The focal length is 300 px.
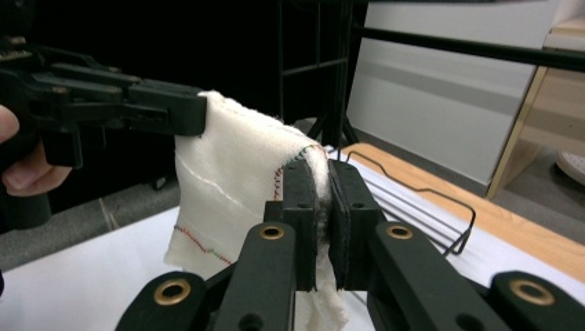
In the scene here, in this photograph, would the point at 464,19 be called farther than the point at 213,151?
Yes

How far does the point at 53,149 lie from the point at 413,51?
153.9 cm

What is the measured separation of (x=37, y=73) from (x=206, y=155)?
0.325 feet

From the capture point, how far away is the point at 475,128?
1312 millimetres

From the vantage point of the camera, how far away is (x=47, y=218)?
206 mm

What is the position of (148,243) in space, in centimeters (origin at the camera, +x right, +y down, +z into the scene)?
(-18.0, 9.8, 37.4)

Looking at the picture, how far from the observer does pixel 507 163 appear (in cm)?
127.6

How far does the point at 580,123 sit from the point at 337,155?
3.559 ft

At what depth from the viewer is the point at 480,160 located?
52.62 inches

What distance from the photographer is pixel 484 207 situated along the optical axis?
0.44 meters

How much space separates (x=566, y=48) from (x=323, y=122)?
3.094 feet

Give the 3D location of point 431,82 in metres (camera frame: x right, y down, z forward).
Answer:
(0.652, -0.390, 1.398)

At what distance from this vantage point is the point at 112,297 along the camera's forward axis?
1.018 ft

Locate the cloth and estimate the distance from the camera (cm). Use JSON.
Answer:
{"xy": [236, 186], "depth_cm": 16.2}

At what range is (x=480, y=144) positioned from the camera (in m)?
1.31

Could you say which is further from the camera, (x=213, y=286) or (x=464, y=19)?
(x=464, y=19)

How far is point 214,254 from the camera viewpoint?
182 mm

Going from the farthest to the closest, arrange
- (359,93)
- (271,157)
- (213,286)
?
(359,93) → (271,157) → (213,286)
